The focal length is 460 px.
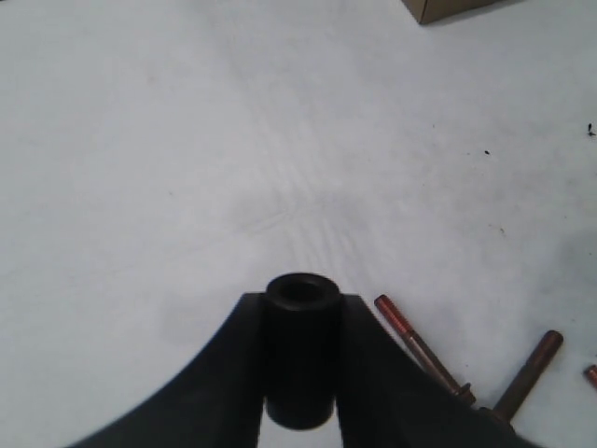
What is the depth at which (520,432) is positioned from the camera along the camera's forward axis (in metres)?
0.249

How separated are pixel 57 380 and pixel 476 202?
0.926ft

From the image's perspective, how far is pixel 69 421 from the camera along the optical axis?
25.6 cm

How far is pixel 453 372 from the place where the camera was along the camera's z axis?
26.4cm

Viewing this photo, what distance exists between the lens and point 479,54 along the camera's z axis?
378 mm

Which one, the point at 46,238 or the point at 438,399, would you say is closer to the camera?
the point at 438,399

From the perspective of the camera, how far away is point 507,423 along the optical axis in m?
0.245

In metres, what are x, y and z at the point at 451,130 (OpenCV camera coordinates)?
(0.113, -0.055, 0.343)

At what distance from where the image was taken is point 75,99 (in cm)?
36.4

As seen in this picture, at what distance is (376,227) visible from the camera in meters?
0.307

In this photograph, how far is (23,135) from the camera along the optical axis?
13.70 inches

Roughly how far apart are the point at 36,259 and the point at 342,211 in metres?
0.202

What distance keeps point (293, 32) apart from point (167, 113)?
130 millimetres

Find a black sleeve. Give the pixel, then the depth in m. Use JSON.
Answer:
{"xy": [300, 364], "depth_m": 0.106}

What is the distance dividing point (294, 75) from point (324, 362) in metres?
0.301

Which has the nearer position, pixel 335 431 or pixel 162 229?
pixel 335 431

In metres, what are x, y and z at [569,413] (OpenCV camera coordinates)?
(0.147, 0.114, 0.253)

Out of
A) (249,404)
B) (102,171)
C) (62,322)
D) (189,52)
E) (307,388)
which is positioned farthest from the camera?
(189,52)
